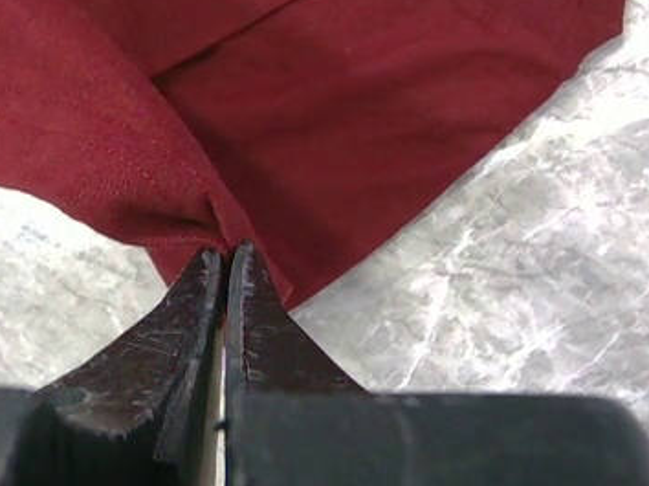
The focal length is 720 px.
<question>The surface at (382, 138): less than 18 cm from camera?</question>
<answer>Nope</answer>
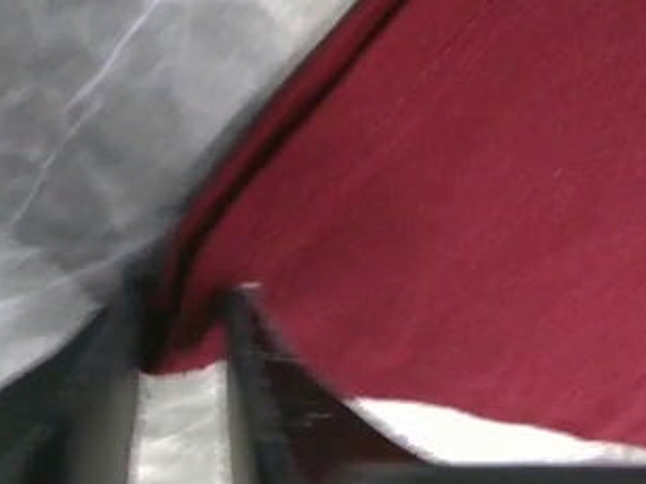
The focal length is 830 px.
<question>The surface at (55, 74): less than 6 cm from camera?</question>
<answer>Nope</answer>
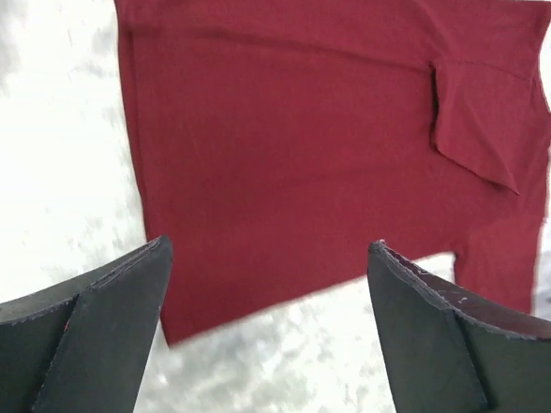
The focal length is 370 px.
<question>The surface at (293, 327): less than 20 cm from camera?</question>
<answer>Nope</answer>
